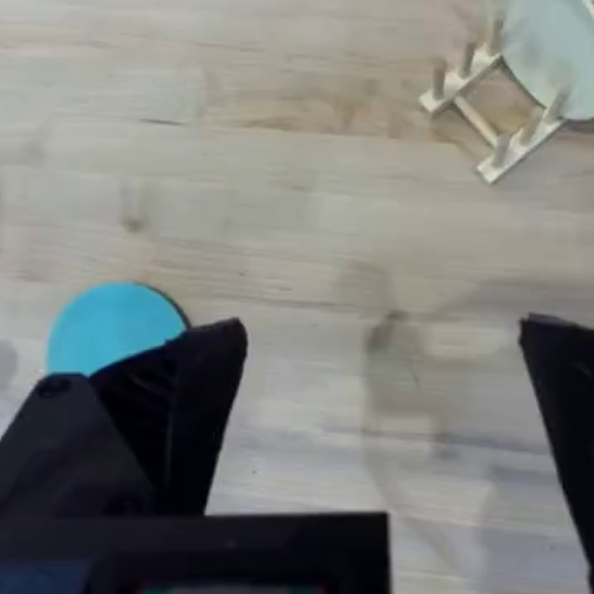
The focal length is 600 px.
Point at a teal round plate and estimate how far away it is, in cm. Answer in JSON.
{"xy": [119, 320], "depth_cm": 46.7}
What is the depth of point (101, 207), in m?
0.479
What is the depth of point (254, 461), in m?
0.458
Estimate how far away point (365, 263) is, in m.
0.459
